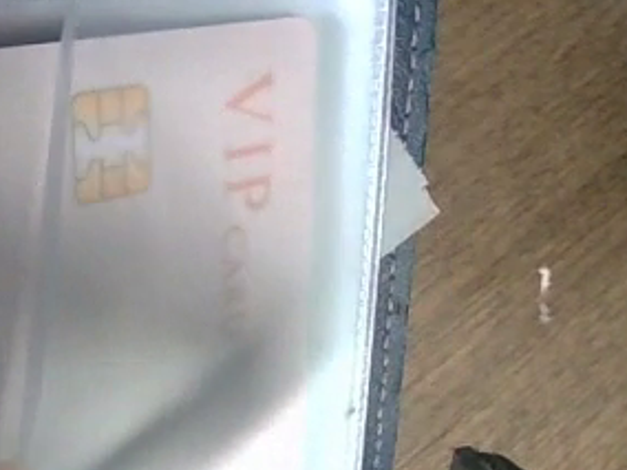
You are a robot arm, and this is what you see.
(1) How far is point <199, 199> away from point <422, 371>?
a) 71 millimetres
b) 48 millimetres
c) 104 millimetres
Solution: a) 71 millimetres
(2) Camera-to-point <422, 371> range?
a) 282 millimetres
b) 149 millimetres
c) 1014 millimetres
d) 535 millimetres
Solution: b) 149 millimetres
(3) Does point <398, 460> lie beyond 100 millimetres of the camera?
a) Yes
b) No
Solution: a) Yes
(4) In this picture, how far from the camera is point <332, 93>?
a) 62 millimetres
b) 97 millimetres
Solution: b) 97 millimetres
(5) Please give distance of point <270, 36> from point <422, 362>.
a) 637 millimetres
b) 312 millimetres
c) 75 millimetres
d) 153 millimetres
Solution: c) 75 millimetres
